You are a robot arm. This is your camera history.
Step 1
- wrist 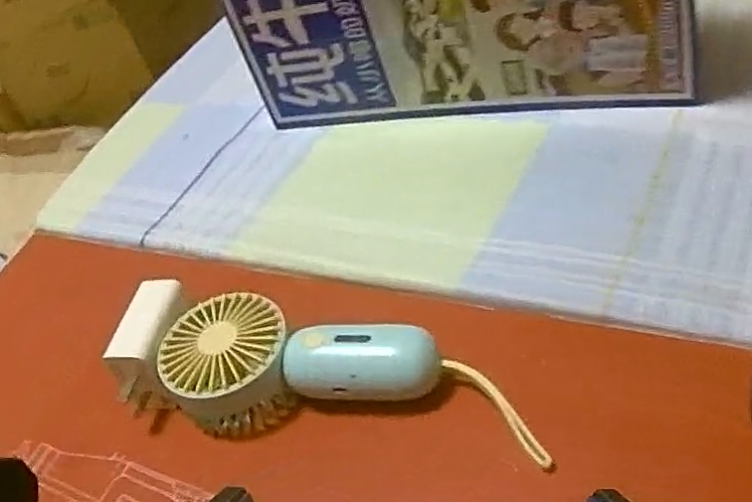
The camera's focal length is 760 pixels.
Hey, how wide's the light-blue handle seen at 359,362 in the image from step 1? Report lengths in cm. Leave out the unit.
3.2

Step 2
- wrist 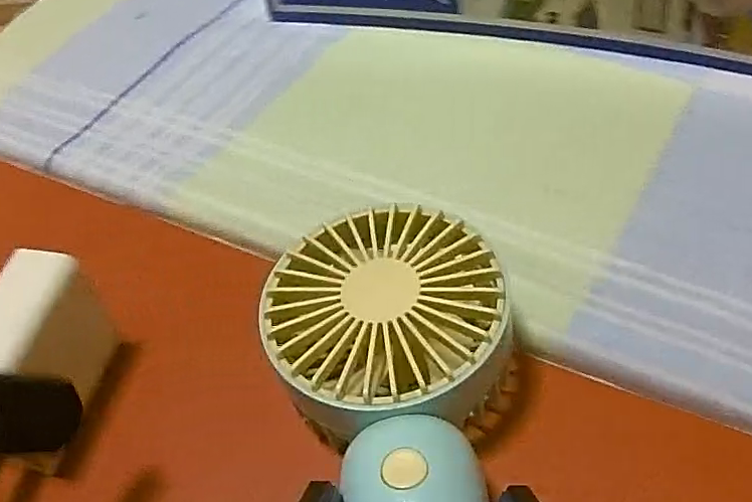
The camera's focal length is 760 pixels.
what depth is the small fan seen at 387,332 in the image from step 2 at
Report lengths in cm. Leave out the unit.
14.9

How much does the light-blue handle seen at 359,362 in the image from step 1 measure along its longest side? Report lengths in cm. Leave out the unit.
6.9

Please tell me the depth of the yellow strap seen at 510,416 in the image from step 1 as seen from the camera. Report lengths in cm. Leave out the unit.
29.7

